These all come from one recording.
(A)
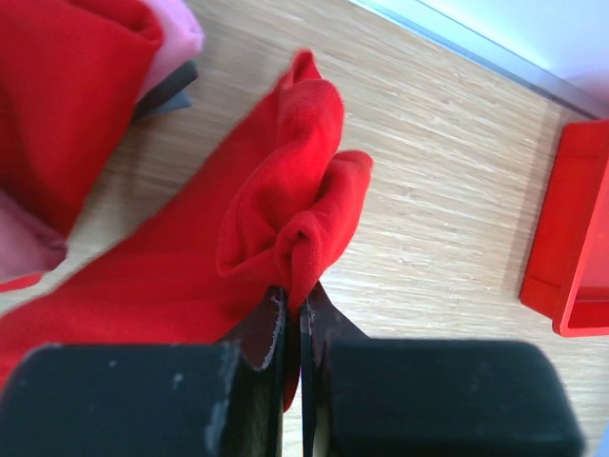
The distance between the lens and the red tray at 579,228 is 18in.
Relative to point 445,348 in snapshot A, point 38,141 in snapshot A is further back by 6in.
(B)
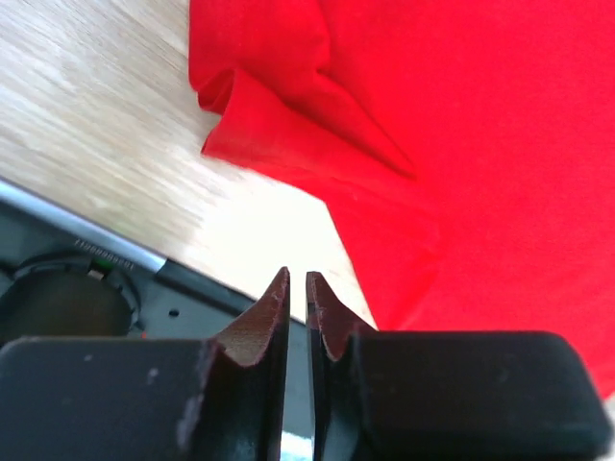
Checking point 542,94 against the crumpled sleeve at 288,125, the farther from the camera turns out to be point 542,94.
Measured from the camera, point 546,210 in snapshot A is 20in away.
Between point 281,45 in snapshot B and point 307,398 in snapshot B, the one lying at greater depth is point 307,398 in snapshot B.
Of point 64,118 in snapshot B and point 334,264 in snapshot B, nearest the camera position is point 64,118 in snapshot B.
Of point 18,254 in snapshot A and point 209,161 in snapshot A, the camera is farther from point 209,161 in snapshot A.
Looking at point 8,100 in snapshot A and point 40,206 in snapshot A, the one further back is point 40,206 in snapshot A.
